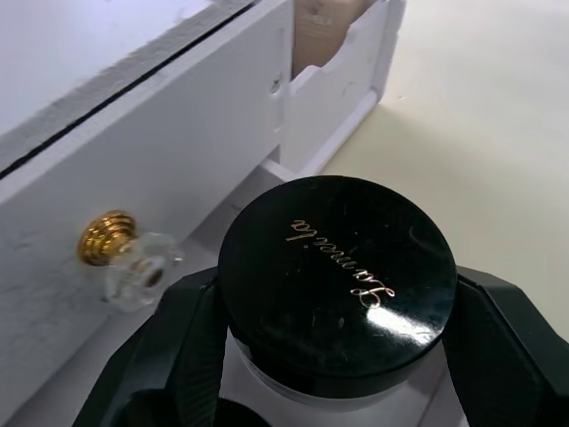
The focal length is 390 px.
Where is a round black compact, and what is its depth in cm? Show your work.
Pixel: (338, 277)
Endpoints: (218, 273), (453, 301)
Apparent size = sqrt((453 - 218)^2 + (301 - 273)^2) = 237 px
Physical size ≈ 4.7 cm
Depth = focal length * physical size / apparent size = 390 * 4.7 / 237 = 7.7 cm
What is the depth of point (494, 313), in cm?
6.8
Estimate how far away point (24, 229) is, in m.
0.068
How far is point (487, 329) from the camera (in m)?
0.069
